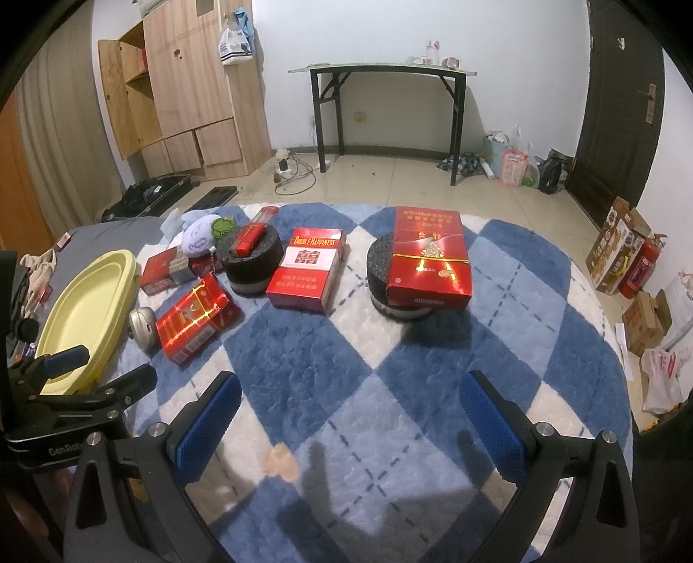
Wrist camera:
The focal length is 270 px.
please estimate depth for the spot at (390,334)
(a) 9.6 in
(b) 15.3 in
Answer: a
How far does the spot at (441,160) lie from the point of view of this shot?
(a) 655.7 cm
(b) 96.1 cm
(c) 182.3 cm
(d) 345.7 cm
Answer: c
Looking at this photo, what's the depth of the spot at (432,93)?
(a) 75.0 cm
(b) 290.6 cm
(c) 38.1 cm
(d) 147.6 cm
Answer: d
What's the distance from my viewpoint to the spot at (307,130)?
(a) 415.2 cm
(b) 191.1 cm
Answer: b
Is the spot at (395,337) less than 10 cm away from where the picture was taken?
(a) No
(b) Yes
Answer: a
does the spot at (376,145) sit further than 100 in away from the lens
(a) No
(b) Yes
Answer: a
